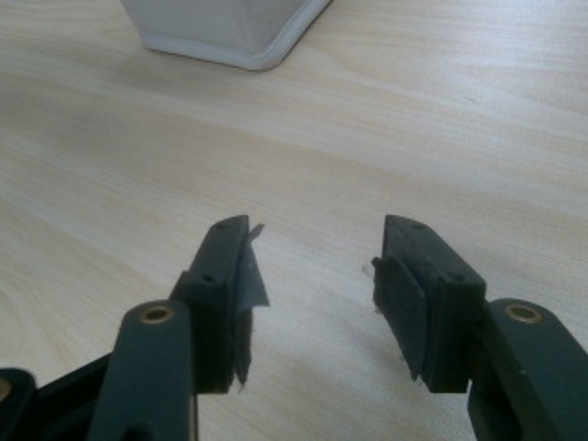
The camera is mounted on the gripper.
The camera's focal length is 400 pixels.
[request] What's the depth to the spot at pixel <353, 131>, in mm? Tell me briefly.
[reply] Estimated at 177 mm.
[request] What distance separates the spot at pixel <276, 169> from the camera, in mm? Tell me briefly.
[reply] Somewhere near 174 mm.
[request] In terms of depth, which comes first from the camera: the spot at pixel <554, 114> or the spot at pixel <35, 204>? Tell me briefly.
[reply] The spot at pixel <554, 114> sits closer.
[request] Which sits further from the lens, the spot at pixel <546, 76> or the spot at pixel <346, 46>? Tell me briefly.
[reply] It's the spot at pixel <346, 46>.
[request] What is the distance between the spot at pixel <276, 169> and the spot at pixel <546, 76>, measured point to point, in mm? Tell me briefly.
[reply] About 120 mm.
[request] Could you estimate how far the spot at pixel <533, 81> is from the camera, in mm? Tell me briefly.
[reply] Its depth is about 170 mm.
